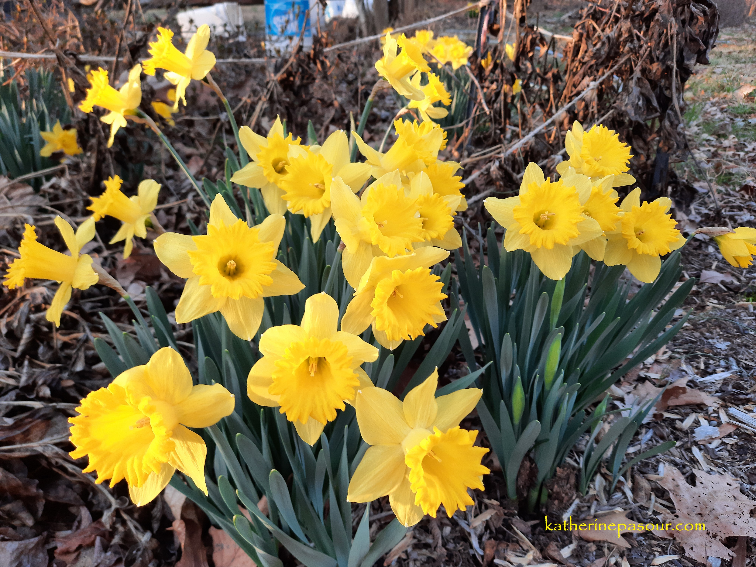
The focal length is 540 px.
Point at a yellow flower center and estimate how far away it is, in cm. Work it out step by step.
Location: (444, 468)
Edge pixels: (437, 427), (450, 517)
Size in the image = sqrt((450 - 437)^2 + (517 - 427)^2) = 91 px
True size ≈ 4.7 cm
Depth = focal length * true size / size in the image = 540 * 4.7 / 91 = 27.9 cm
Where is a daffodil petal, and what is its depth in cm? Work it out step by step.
Location: (377, 473)
Edge pixels: (351, 501), (401, 445)
Size in the image = sqrt((401 - 351)^2 + (501 - 445)^2) = 75 px
True size ≈ 4.0 cm
Depth = focal length * true size / size in the image = 540 * 4.0 / 75 = 28.8 cm
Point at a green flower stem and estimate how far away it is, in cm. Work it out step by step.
Location: (172, 150)
Edge pixels: (137, 110), (209, 207)
Size in the image = sqrt((209 - 137)^2 + (207 - 110)^2) = 121 px
True size ≈ 10.5 cm
Depth = focal length * true size / size in the image = 540 * 10.5 / 121 = 46.9 cm
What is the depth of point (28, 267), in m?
0.34
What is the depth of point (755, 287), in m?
0.56
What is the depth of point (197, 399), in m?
0.28
